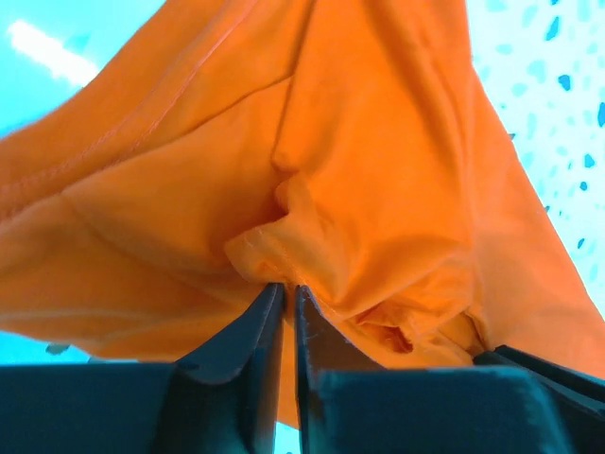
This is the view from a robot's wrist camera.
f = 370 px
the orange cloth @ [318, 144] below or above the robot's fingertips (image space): Above.
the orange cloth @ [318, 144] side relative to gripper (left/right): Right.
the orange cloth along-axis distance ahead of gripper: 6.4cm.
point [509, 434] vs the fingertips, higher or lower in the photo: Lower.
